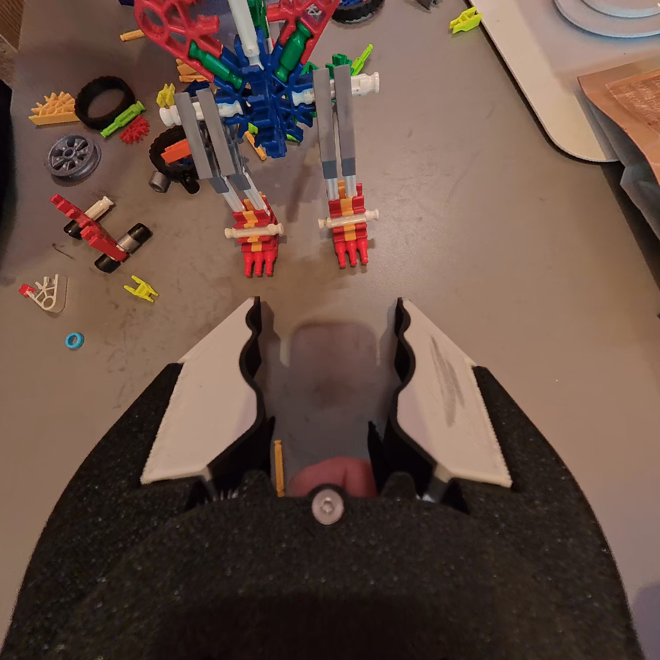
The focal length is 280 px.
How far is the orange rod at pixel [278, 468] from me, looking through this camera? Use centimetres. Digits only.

13.7

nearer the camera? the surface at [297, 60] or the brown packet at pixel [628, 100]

surface at [297, 60]

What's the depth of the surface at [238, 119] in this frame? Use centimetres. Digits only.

11.2

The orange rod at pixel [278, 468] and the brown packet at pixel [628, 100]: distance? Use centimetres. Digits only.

27.1

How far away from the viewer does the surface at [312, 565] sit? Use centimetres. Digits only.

4.4

